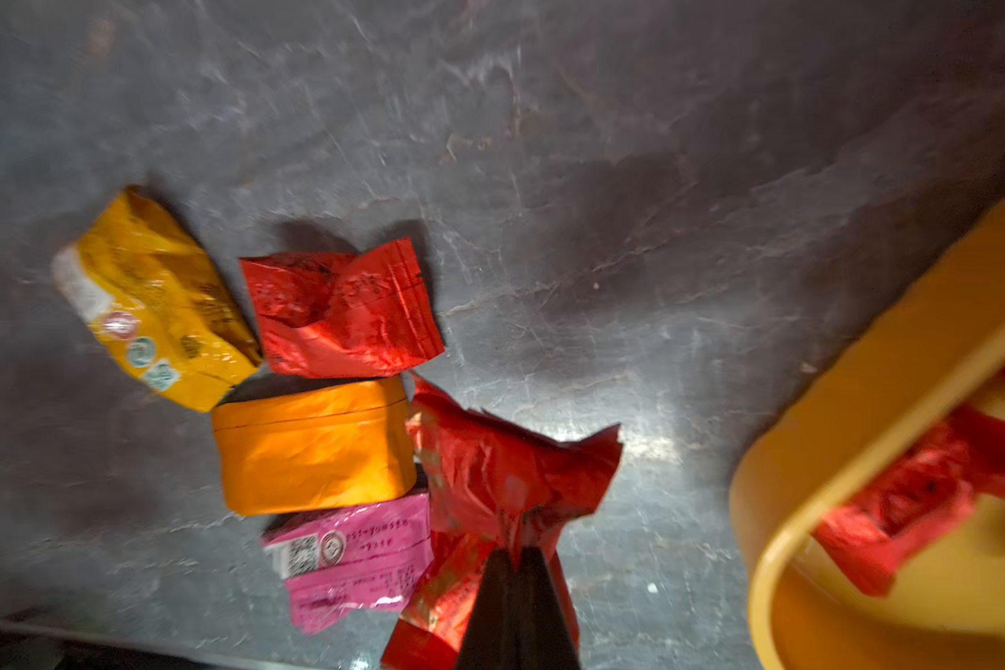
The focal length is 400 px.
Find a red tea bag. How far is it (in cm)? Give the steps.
Position in the image: (345, 320)
Endpoints: (258, 324), (429, 303)
Span in the image = √((429 - 258)² + (324 - 303)²) = 172 px
True span ≈ 7.4 cm
Distance from the camera = focal length × true span / span in the image = 400 × 7.4 / 172 = 17.2 cm
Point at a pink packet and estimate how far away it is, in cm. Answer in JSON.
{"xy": [353, 556], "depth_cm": 19.4}
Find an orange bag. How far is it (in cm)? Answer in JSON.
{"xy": [318, 448], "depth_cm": 19.4}
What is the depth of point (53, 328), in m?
0.250
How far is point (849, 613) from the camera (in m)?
0.181
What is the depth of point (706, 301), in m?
0.173
